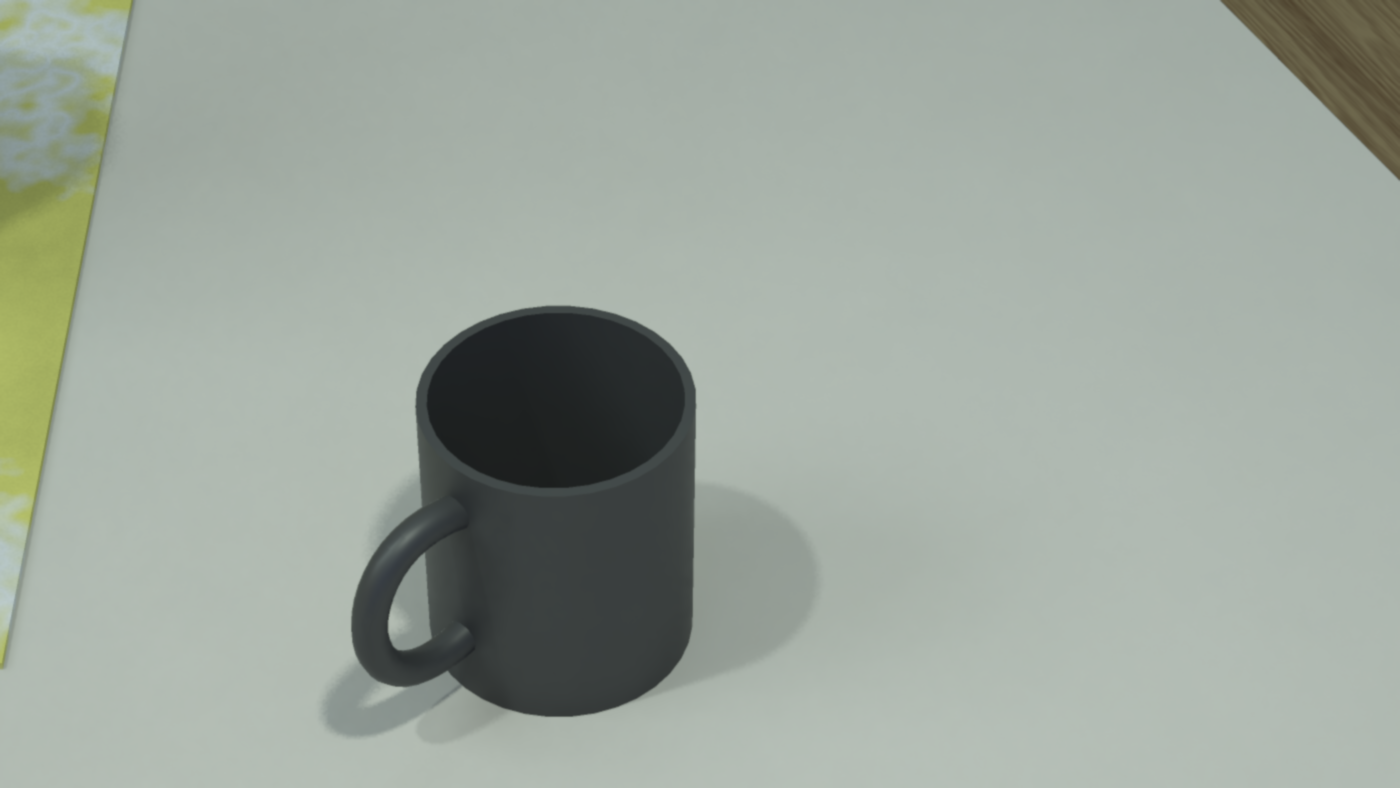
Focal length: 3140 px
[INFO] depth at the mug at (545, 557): 824 millimeters
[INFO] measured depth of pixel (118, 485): 931 millimeters
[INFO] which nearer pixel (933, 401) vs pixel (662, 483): Pixel (662, 483)
